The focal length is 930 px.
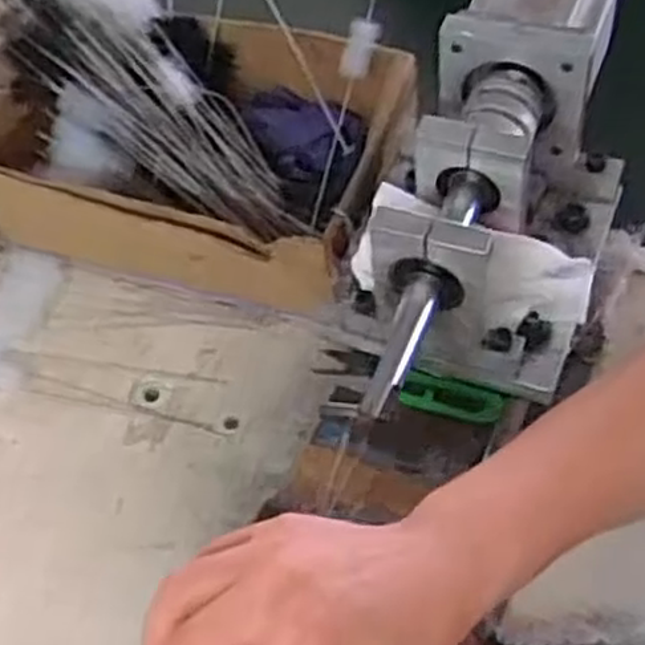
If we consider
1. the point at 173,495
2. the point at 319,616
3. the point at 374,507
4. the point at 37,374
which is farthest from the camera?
the point at 37,374

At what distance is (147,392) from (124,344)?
4.6cm

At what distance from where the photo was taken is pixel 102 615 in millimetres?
540

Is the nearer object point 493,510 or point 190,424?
point 493,510

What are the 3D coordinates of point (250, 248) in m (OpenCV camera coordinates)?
(-0.046, -0.046, 0.590)

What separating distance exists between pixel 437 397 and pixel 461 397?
0.01 meters

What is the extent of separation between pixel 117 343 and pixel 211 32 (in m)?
0.25

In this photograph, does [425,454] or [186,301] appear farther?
[186,301]

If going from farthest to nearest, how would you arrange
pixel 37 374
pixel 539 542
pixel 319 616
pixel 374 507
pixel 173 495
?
pixel 37 374
pixel 173 495
pixel 374 507
pixel 539 542
pixel 319 616

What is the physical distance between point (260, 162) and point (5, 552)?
1.048 feet

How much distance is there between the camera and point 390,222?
0.47m

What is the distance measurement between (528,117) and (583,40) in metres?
0.05

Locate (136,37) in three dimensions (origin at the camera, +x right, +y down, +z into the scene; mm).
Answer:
(-137, -209, 692)

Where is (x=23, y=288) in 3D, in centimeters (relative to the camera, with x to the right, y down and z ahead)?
(-22.4, -2.5, 69.6)

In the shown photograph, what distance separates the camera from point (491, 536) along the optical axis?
0.37 meters

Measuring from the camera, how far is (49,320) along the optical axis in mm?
680

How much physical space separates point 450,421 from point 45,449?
0.27m

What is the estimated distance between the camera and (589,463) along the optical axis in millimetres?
394

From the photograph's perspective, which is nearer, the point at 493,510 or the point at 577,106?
the point at 493,510

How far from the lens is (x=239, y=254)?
591mm

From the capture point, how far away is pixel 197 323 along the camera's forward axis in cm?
66.3

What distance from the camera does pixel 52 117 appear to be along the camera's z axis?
690 millimetres

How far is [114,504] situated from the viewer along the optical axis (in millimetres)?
589
